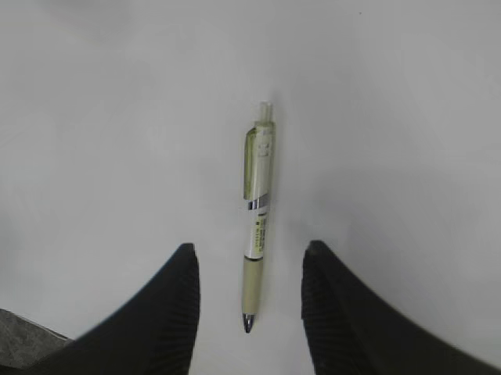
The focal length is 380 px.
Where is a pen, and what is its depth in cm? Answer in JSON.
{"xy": [260, 140], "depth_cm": 21.2}
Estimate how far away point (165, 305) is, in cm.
8.1
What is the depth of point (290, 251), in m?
0.239
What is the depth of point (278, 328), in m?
0.256
